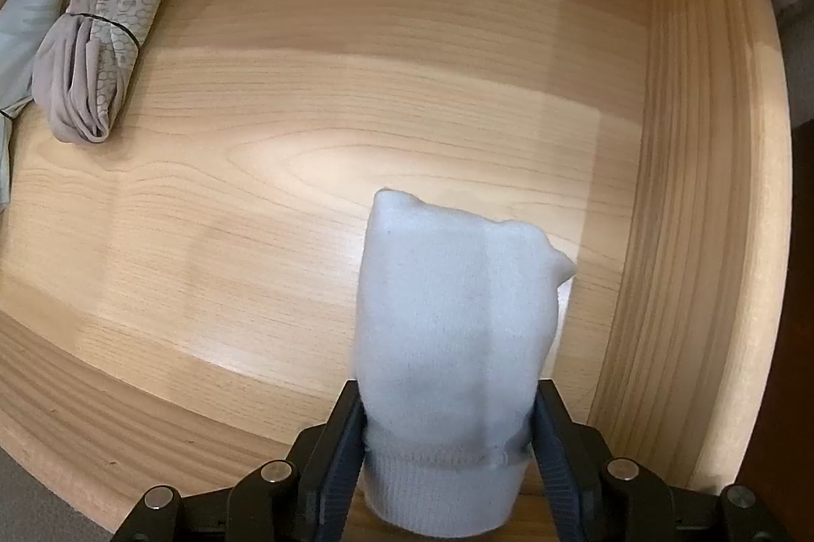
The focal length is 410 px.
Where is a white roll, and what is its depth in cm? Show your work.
Pixel: (459, 341)
Endpoints: (353, 349), (536, 394)
Span in the image = sqrt((536 - 353)^2 + (394 - 349)^2) = 188 px
Actual span ≈ 4.8 cm
Distance = focal length * actual span / span in the image = 410 * 4.8 / 188 = 10.5 cm
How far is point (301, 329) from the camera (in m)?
0.146
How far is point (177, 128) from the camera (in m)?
0.142
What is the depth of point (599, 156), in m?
0.150
